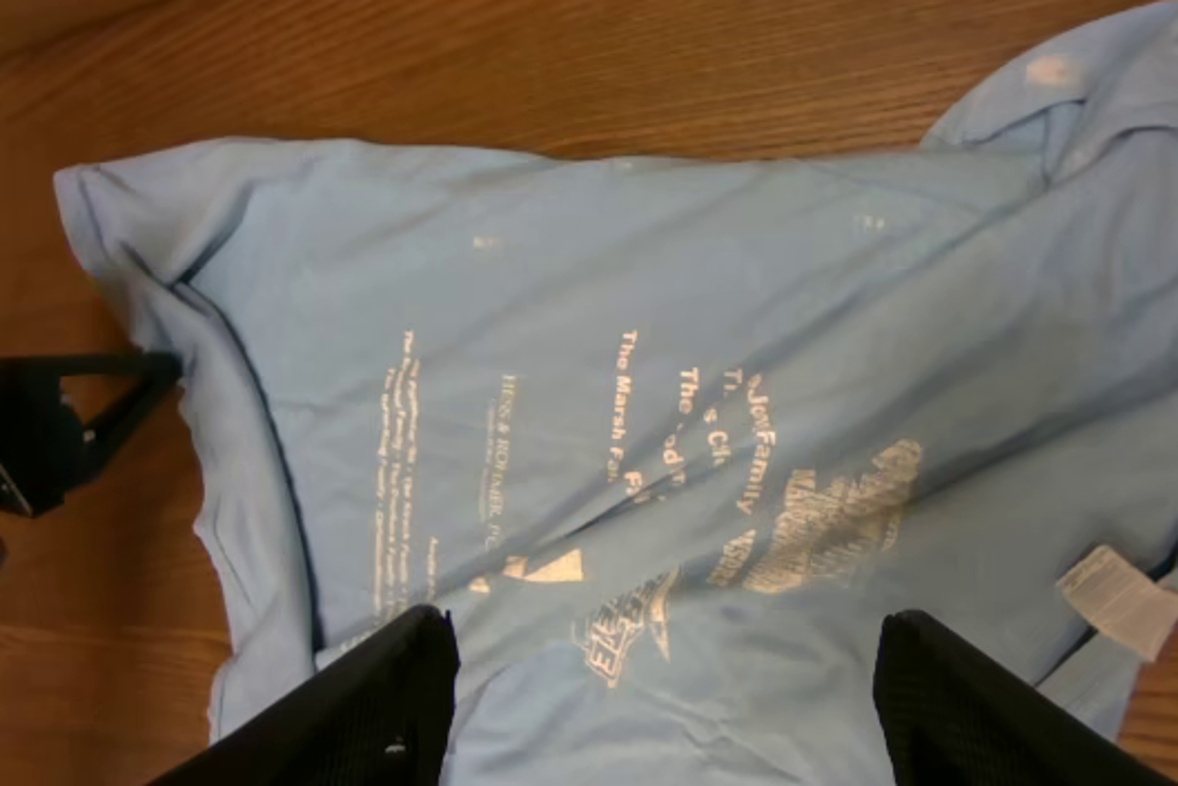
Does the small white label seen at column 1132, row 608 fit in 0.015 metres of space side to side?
no
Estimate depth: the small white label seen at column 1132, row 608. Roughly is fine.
0.27 metres
